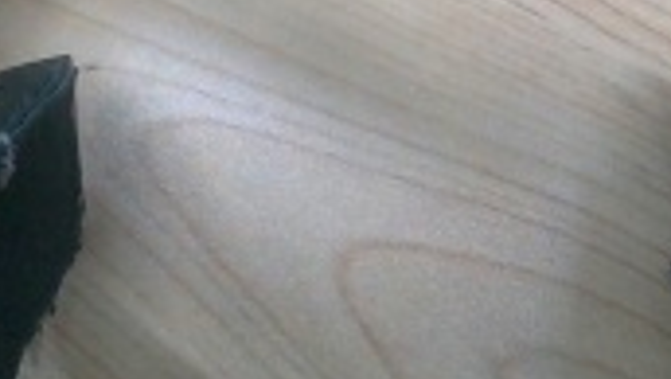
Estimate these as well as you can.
Input: Taking 50 millimeters as the threshold, is the spot at (150, 150) beyond it from the camera?
Output: Yes.
Input: Can you tell if the spot at (25, 5) is more than 48 millimeters away from the camera?
Output: Yes.
Input: Range to the spot at (540, 318)?
Output: About 103 millimeters.
